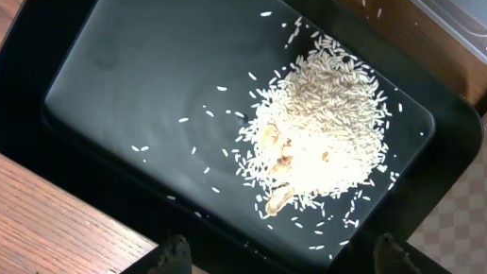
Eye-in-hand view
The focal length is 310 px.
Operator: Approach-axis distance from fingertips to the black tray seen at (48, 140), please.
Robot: 12.2 centimeters
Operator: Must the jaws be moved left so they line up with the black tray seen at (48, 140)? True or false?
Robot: True
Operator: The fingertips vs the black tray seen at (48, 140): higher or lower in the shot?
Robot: Lower
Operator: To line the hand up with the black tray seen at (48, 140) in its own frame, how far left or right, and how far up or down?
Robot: Left 16.4 centimeters and down 2.1 centimeters
